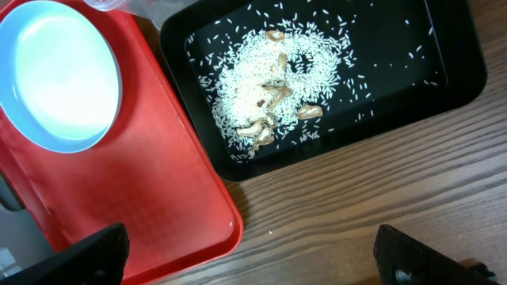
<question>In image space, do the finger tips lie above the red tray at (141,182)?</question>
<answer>no</answer>
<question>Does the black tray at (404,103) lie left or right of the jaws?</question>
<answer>right</answer>
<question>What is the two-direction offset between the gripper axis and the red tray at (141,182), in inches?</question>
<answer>left 6.0 inches; down 4.9 inches</answer>
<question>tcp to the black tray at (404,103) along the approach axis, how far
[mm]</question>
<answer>~194 millimetres</answer>
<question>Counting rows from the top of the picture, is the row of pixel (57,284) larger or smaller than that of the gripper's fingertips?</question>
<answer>larger</answer>
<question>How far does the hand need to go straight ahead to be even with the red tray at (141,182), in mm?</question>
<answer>~223 millimetres</answer>
